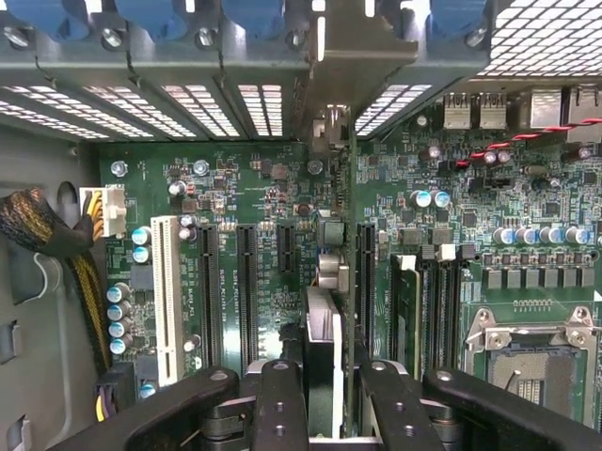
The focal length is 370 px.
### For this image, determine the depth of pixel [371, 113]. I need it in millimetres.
133 mm

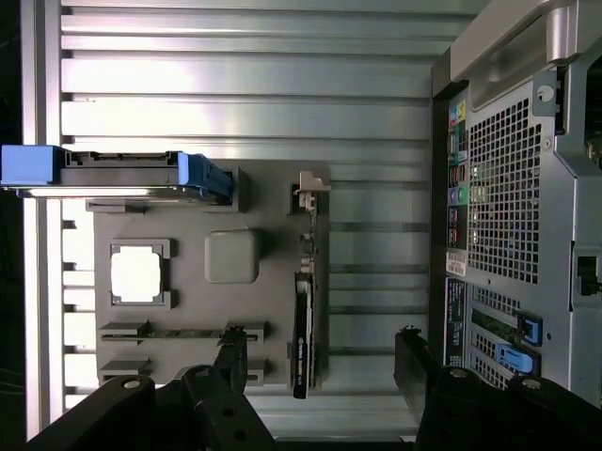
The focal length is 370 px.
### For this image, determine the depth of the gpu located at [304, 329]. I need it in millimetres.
272 mm

